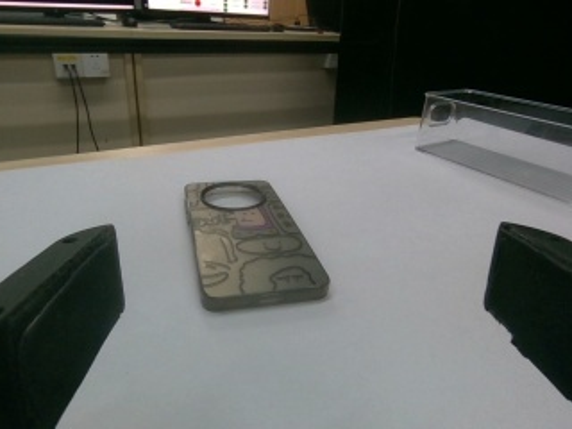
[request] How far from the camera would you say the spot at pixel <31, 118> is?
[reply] 127.0 cm.
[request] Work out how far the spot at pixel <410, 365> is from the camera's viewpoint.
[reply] 20.0 cm.
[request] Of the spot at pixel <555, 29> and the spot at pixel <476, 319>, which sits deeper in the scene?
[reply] The spot at pixel <555, 29>.
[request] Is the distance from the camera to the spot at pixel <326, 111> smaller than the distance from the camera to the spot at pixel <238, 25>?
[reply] No.
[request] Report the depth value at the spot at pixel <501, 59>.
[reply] 119.4 cm.
